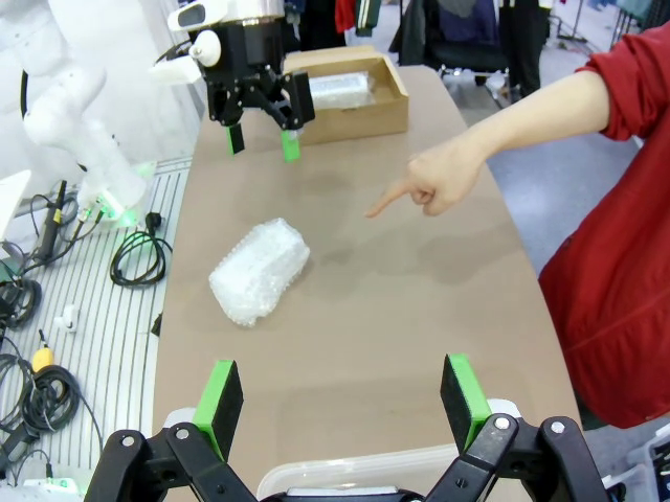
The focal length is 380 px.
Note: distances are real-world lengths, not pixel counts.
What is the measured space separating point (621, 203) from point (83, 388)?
103.4 cm

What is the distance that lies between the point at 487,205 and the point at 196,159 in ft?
1.97

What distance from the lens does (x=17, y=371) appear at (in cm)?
65.3

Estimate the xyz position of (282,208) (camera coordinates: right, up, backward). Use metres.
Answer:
(-0.095, 0.090, -0.670)

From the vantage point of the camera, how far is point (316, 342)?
52.7 cm

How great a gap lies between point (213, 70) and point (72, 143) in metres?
0.55

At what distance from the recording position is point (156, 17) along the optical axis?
4.752 feet

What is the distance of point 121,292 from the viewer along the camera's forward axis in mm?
764

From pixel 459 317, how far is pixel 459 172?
0.691 ft

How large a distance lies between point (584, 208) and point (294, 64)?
1.77 m

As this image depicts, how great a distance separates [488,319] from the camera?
0.52 meters

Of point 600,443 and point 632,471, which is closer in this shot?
point 632,471

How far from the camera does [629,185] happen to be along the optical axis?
17.31 inches

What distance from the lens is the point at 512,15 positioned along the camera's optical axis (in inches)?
73.56

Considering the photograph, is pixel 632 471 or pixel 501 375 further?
pixel 632 471

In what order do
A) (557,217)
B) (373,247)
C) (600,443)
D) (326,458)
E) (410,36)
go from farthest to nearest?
(410,36) > (557,217) > (600,443) > (373,247) > (326,458)

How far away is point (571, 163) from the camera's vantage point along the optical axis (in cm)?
199.2

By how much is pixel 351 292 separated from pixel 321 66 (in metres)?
0.54

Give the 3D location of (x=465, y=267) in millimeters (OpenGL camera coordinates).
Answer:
(201, -12, -570)

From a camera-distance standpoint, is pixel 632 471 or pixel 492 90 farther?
pixel 492 90

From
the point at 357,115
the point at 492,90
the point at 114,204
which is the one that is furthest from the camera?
the point at 492,90

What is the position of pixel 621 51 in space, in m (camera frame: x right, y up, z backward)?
(0.399, 0.290, -0.366)

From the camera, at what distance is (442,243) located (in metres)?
0.60
